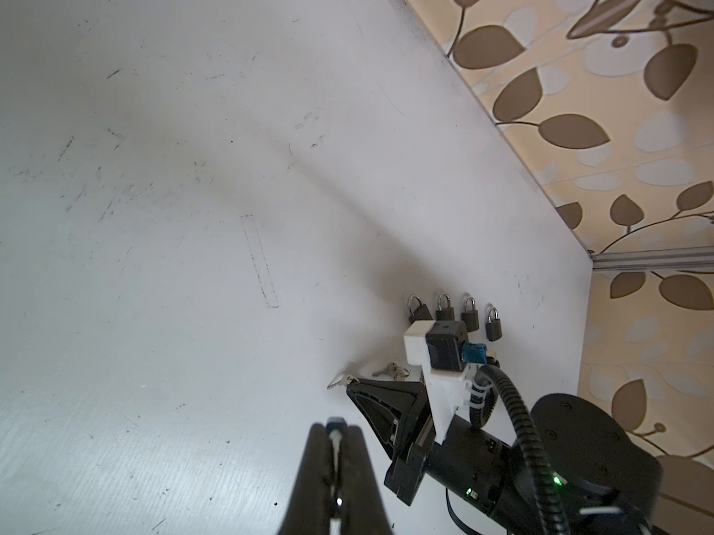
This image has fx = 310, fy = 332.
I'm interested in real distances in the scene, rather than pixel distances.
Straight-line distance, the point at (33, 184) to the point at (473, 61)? 59.5 cm.
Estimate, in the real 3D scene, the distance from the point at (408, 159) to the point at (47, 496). 47.2 cm.
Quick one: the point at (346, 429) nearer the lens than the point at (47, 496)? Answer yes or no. Yes.
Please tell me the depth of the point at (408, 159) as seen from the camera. 43.8 cm.
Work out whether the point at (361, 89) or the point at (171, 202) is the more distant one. The point at (361, 89).
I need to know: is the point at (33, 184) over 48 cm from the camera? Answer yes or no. No.
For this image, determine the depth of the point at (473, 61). 52.9 cm.
